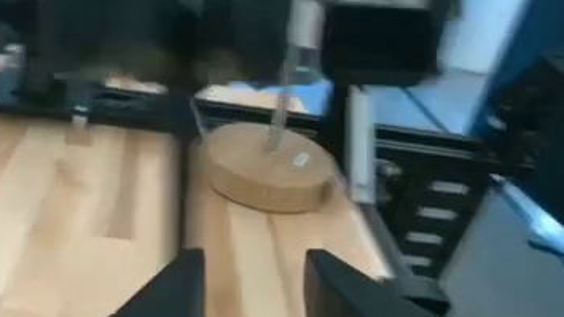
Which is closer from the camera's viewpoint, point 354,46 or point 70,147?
point 354,46

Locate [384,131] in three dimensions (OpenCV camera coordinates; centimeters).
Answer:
(13.9, -3.7, 74.6)

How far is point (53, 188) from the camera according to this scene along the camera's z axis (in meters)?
0.48

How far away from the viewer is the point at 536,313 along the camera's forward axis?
2016 millimetres

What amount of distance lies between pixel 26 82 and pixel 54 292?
1.099 feet

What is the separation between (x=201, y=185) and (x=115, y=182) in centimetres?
9.1

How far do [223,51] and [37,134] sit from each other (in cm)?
47.6

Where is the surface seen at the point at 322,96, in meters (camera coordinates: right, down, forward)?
(0.050, -0.080, 0.692)

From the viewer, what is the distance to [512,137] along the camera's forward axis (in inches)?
28.89

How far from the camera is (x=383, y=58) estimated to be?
186mm

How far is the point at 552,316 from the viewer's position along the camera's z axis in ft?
6.63

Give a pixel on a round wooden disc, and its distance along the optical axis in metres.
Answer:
(271, 177), 0.530 metres

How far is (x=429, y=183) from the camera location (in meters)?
0.73

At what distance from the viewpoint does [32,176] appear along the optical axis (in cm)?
48.7

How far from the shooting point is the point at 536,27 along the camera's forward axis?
2847mm

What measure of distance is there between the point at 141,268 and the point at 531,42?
290.6 centimetres

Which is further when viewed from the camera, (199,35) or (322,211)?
(322,211)
